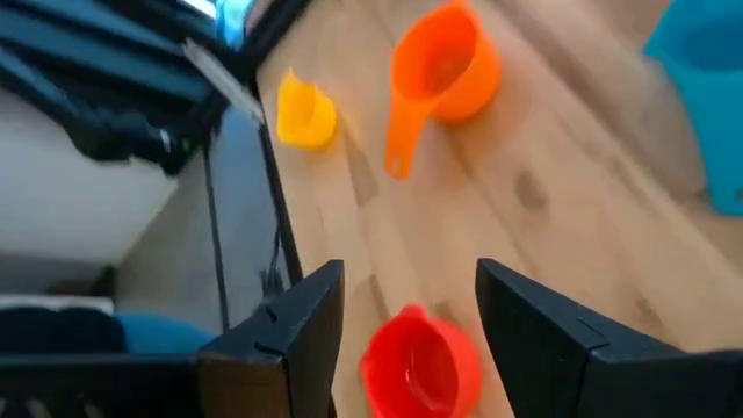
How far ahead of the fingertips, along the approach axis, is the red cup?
5 inches
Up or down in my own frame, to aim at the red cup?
down
